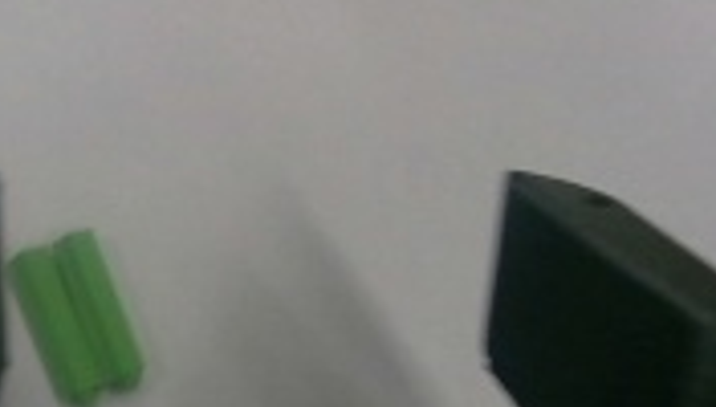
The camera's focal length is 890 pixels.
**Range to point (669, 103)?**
0.158 m

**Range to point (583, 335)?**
0.087 m

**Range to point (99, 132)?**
0.143 m

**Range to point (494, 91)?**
0.155 m

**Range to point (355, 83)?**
0.152 m

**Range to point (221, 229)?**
0.141 m

